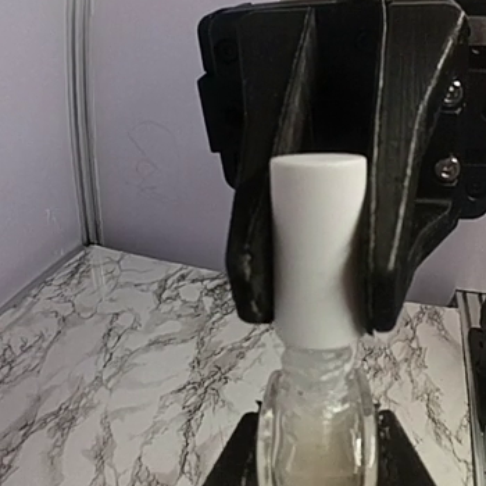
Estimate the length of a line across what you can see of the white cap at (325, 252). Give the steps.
Actual span ≈ 1.3 cm
Endpoints: (274, 252), (356, 252)
Apparent span = 356 − 274 = 82 px
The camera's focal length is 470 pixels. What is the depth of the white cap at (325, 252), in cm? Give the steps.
Distance from the camera = focal length × actual span / apparent span = 470 × 1.3 / 82 = 7.5 cm
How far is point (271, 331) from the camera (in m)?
0.666
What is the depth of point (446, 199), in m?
0.125
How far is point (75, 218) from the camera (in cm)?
85.5
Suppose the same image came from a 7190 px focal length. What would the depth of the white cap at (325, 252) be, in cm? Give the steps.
Distance from the camera = focal length × actual span / apparent span = 7190 × 1.3 / 82 = 114.0 cm
